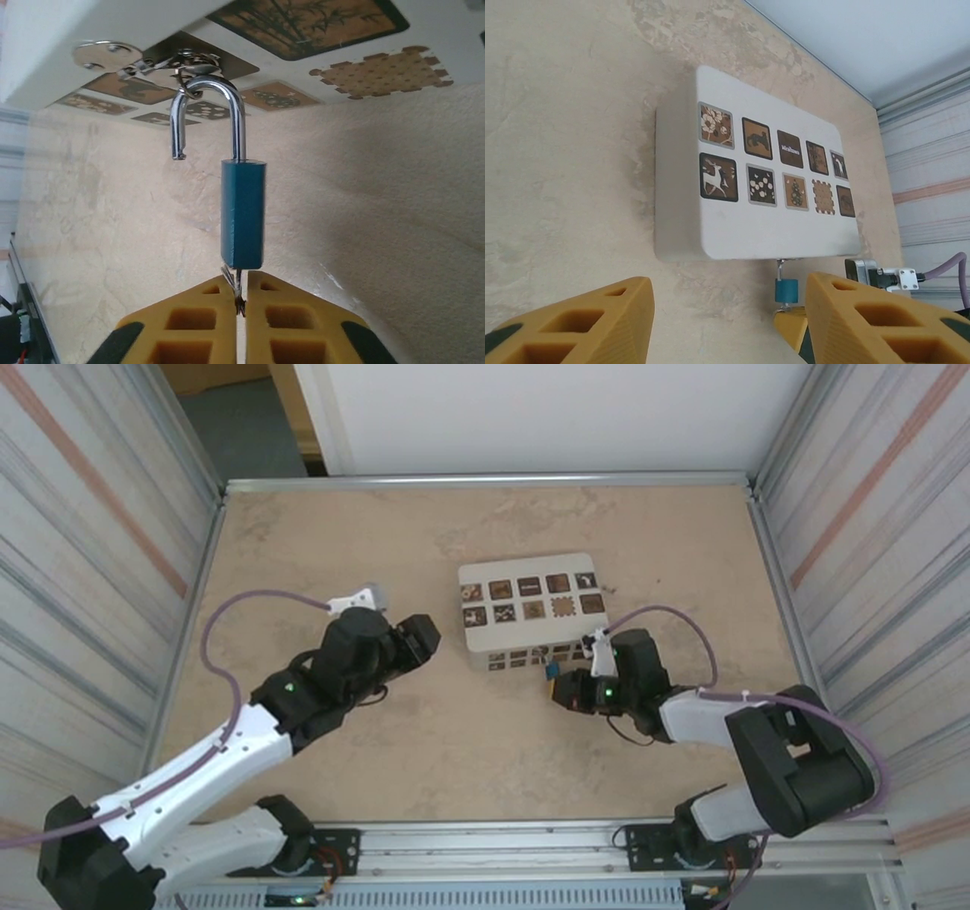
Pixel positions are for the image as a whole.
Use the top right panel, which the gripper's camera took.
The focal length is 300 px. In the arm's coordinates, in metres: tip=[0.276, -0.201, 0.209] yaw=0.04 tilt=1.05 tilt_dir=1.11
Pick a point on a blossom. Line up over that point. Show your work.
Blossom: at (711, 125)
Where the gripper would land: (567, 297)
Error right in the image ~ 0.068 m
Error up in the image ~ 0.141 m
Image right, in the arm's axes = (cos(yaw), sin(yaw)) = (cos(0.04), sin(0.04)) = (0.999, 0.040)
Image up, in the arm's axes = (-sin(yaw), cos(yaw)) = (-0.040, 0.999)
Move = error right * image right + error up * image up = 0.068 * (0.999, 0.040) + 0.141 * (-0.040, 0.999) = (0.062, 0.144) m
New position = tip + move = (0.276, -0.201) + (0.062, 0.144) = (0.338, -0.057) m
Length of the move = sqrt(0.062**2 + 0.144**2) = 0.157 m
Lined up already (within 0.02 m)? 0.157 >= 0.02, so no
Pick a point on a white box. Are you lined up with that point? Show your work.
White box: at (680, 152)
Where the gripper would land: (567, 297)
Error right in the image ~ 0.055 m
Error up in the image ~ 0.123 m
Image right, in the arm's axes = (cos(yaw), sin(yaw)) = (cos(0.04), sin(0.04)) = (0.999, 0.040)
Image up, in the arm's axes = (-sin(yaw), cos(yaw)) = (-0.040, 0.999)
Move = error right * image right + error up * image up = 0.055 * (0.999, 0.040) + 0.123 * (-0.040, 0.999) = (0.050, 0.125) m
New position = tip + move = (0.276, -0.201) + (0.050, 0.125) = (0.326, -0.076) m
Length of the move = sqrt(0.050**2 + 0.125**2) = 0.135 m
Lined up (within 0.02 m)? 0.135 >= 0.02, so no
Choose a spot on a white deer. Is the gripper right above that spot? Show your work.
White deer: at (718, 177)
Where the gripper would land: (567, 297)
Error right in the image ~ 0.078 m
Error up in the image ~ 0.096 m
Image right, in the arm's axes = (cos(yaw), sin(yaw)) = (cos(0.04), sin(0.04)) = (0.999, 0.040)
Image up, in the arm's axes = (-sin(yaw), cos(yaw)) = (-0.040, 0.999)
Move = error right * image right + error up * image up = 0.078 * (0.999, 0.040) + 0.096 * (-0.040, 0.999) = (0.074, 0.099) m
New position = tip + move = (0.276, -0.201) + (0.074, 0.099) = (0.350, -0.102) m
Length of the move = sqrt(0.074**2 + 0.099**2) = 0.124 m
Lined up (within 0.02 m)? 0.124 >= 0.02, so no
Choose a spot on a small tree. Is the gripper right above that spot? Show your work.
Small tree: at (795, 190)
Where the gripper would land: (567, 297)
Error right in the image ~ 0.178 m
Error up in the image ~ 0.109 m
Image right, in the arm's axes = (cos(yaw), sin(yaw)) = (cos(0.04), sin(0.04)) = (0.999, 0.040)
Image up, in the arm's axes = (-sin(yaw), cos(yaw)) = (-0.040, 0.999)
Move = error right * image right + error up * image up = 0.178 * (0.999, 0.040) + 0.109 * (-0.040, 0.999) = (0.173, 0.116) m
New position = tip + move = (0.276, -0.201) + (0.173, 0.116) = (0.449, -0.085) m
Length of the move = sqrt(0.173**2 + 0.116**2) = 0.208 m
Lined up (within 0.02 m)? 0.208 >= 0.02, so no
